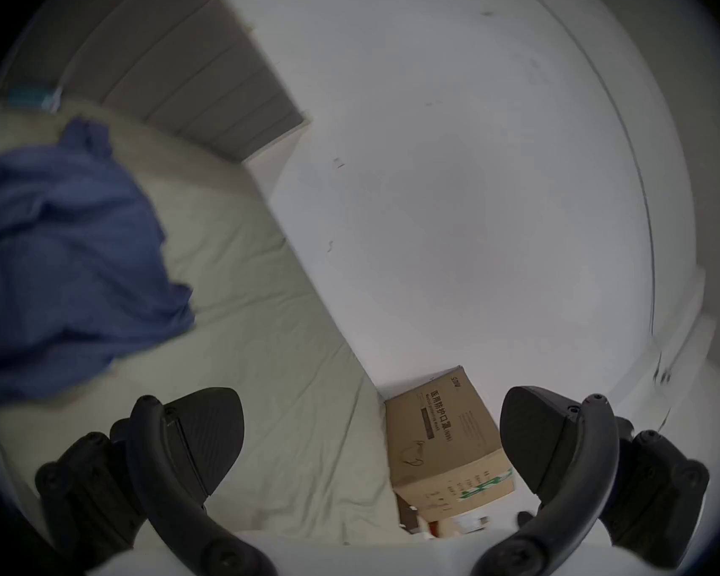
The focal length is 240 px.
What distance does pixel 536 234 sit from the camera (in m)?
1.053

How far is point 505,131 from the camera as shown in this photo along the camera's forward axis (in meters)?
0.924

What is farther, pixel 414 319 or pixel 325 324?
pixel 414 319

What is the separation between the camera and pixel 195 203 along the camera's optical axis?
50.2cm

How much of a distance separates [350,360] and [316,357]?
34.6 cm

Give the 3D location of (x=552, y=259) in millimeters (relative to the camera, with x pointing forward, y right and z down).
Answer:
(1081, 1107, -155)

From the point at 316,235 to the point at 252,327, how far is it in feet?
2.116

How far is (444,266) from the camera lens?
1114 mm

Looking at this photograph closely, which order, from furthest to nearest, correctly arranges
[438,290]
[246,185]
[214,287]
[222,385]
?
1. [438,290]
2. [246,185]
3. [214,287]
4. [222,385]

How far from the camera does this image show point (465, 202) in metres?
1.032

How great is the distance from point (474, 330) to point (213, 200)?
1.306m

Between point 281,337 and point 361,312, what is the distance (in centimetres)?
57.9

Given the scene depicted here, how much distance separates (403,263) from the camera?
1114 mm

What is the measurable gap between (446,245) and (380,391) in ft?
2.879

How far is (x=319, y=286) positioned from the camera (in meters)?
1.149

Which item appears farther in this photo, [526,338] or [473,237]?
[526,338]

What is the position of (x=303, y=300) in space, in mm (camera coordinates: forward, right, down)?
(927, -222, 48)

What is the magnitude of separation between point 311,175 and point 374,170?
29.3 centimetres

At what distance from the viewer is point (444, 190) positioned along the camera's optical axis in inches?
40.24

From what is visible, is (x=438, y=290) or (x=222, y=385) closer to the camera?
(x=222, y=385)

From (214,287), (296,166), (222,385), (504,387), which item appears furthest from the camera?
(504,387)

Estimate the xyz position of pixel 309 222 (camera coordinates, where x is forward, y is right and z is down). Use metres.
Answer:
(1.074, -0.237, -0.303)

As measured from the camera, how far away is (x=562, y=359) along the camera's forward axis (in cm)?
124.1
